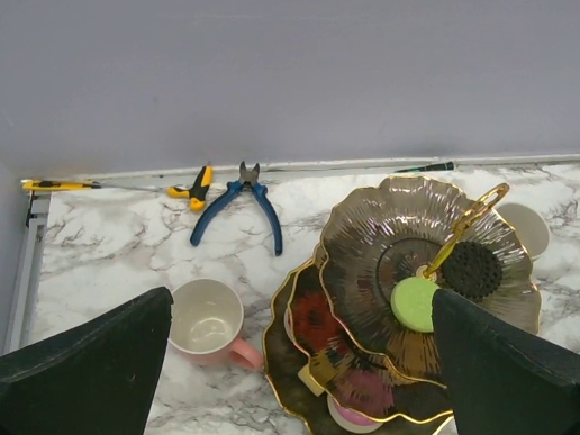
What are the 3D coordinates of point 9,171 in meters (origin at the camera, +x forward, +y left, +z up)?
(0.627, 0.381, 0.062)

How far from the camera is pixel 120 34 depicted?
18.96 inches

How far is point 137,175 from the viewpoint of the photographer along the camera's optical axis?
0.655 meters

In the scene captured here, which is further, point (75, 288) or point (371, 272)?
point (75, 288)

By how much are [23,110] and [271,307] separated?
1.241 feet

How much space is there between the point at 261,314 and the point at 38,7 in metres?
0.399

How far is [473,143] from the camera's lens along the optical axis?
0.691 meters

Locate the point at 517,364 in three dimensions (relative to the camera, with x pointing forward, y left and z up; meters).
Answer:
(0.081, -0.044, -0.029)

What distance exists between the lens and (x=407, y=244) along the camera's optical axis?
13.95 inches

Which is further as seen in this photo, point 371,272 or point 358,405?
point 358,405

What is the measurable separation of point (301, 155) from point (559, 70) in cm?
37.3

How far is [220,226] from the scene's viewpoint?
2.027ft

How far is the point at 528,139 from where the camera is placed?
698 mm

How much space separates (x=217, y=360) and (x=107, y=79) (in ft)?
1.122

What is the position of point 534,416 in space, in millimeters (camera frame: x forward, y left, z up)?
(74, -44, -36)

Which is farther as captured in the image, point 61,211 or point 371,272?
point 61,211

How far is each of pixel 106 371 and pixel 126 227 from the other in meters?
0.532

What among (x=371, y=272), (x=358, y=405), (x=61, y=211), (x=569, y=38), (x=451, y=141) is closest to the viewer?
(x=371, y=272)

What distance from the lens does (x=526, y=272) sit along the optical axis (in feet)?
1.090

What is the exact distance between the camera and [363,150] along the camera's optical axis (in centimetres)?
67.8

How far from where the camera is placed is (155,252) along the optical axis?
1.940 feet

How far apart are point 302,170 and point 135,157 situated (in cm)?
24.0

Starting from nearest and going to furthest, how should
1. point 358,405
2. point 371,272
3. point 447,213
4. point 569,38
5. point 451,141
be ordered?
point 371,272
point 447,213
point 358,405
point 569,38
point 451,141
